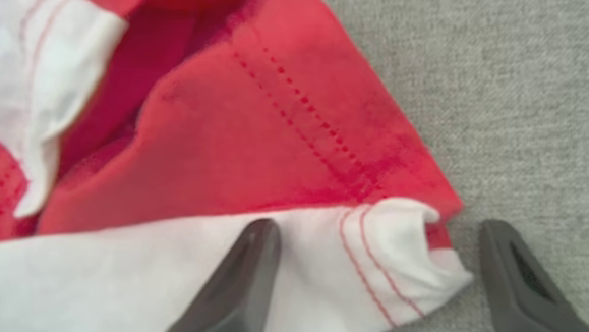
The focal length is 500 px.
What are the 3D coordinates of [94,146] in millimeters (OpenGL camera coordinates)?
(-40, 4, -106)

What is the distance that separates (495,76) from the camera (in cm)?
10.8

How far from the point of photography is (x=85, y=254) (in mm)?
103

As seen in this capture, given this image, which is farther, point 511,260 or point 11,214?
point 11,214

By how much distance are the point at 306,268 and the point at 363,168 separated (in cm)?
2.2

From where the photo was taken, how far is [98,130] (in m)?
0.104

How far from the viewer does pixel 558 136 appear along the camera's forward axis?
0.325 feet

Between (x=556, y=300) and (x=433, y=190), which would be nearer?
(x=556, y=300)

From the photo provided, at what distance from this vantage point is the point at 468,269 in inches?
3.85

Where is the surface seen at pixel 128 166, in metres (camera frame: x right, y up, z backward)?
(-0.031, 0.000, -0.098)

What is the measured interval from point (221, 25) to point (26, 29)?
0.035 meters

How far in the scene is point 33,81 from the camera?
0.096m

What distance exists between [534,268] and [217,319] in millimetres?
55

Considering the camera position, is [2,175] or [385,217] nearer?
[385,217]

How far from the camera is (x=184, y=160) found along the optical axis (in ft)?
0.325

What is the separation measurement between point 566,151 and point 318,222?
5.3 centimetres

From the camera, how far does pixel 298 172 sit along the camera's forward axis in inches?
3.92

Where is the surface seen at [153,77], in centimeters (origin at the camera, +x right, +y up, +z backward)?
(-2.8, 1.7, -10.4)

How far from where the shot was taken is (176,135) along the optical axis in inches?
3.81
